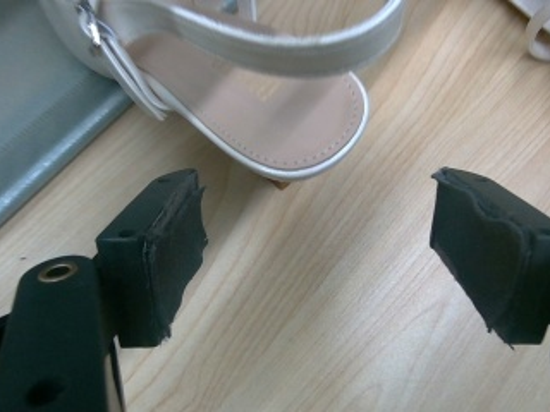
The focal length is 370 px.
* **more distant: point [518, 98] or point [535, 284]:** Point [518, 98].
* **point [33, 308] to point [291, 229] dist:** 4.9 inches.
* **point [54, 278] camera depth:** 2.9 inches.
* **sensor-to-point [380, 227] distance:** 7.0 inches.
* **camera proximity point [33, 308] vs point [207, 158]:** Point [33, 308].
* **point [291, 229] depth:** 7.1 inches.
* **range point [518, 98] to point [380, 227]:** 4.2 inches.
